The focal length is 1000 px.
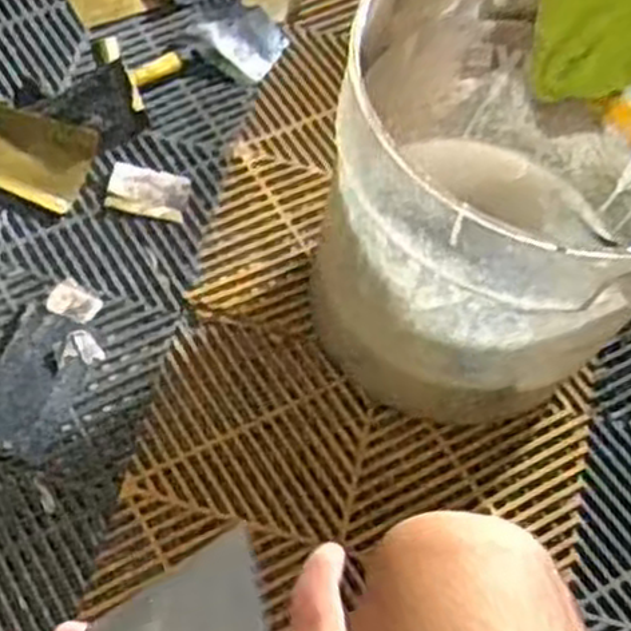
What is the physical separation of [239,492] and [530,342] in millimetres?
268

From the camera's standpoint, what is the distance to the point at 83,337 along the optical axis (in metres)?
0.89

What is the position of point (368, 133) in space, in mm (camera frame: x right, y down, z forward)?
(32, -120, 708)

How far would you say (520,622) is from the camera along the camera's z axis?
516 millimetres

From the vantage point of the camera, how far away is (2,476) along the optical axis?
0.82 metres

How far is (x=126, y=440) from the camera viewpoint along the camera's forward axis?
861 millimetres

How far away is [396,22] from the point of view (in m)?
0.81

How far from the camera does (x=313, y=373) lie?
92.8 centimetres

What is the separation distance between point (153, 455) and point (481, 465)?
29.0 centimetres

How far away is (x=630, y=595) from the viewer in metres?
0.85

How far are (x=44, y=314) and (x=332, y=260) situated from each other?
0.865 ft

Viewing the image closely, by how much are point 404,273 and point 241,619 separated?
424 millimetres

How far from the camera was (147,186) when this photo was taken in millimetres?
980

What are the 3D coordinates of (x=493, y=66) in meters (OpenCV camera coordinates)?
(0.144, -0.205, 0.906)

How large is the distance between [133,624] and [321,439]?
1.675 ft

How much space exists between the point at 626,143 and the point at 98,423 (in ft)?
1.64

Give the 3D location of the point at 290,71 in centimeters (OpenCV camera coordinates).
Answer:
(-3.1, -24.9, 108.4)

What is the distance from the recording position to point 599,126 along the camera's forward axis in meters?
0.91
